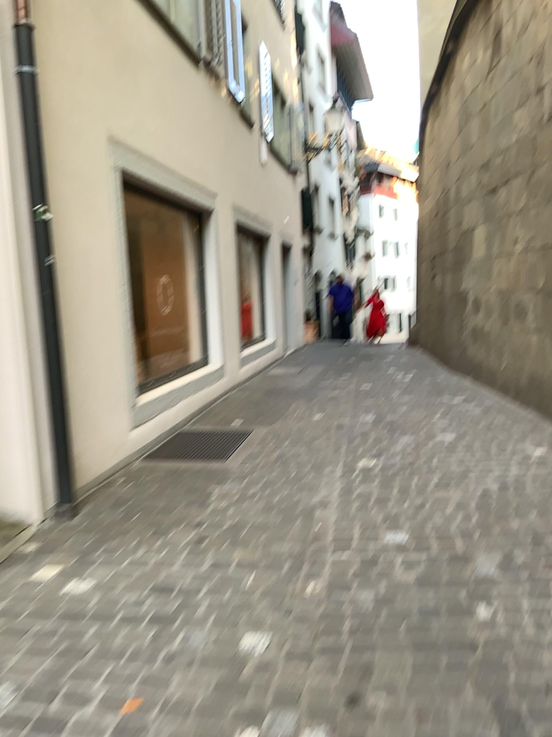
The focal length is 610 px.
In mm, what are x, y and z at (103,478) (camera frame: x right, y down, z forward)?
(-1086, 744, 3889)

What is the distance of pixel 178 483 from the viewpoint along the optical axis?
3.80m

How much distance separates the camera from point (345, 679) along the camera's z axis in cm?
188

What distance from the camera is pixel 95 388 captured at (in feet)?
12.7

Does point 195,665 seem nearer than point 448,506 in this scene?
Yes

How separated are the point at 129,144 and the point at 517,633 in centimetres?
407

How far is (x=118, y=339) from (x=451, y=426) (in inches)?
104

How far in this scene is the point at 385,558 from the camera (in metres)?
2.66

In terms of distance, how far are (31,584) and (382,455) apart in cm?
244

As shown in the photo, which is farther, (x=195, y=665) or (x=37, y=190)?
(x=37, y=190)

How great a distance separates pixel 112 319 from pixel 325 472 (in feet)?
5.71

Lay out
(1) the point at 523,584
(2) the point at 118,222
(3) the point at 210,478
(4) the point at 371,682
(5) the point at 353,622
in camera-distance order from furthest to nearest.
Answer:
1. (2) the point at 118,222
2. (3) the point at 210,478
3. (1) the point at 523,584
4. (5) the point at 353,622
5. (4) the point at 371,682

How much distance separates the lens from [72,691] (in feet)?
6.08

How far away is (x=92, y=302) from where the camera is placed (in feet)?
12.8

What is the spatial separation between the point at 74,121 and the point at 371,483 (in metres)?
2.79

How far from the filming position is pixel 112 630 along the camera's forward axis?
218cm

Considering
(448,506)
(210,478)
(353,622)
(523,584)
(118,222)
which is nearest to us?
(353,622)

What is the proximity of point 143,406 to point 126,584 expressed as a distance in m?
2.43

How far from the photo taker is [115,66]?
169 inches

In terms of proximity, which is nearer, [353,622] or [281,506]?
[353,622]

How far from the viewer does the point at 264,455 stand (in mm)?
4398

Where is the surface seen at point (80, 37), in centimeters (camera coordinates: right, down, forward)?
(-119, -198, 376)

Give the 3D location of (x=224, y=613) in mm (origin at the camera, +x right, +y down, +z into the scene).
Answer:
(-188, 941, 2285)
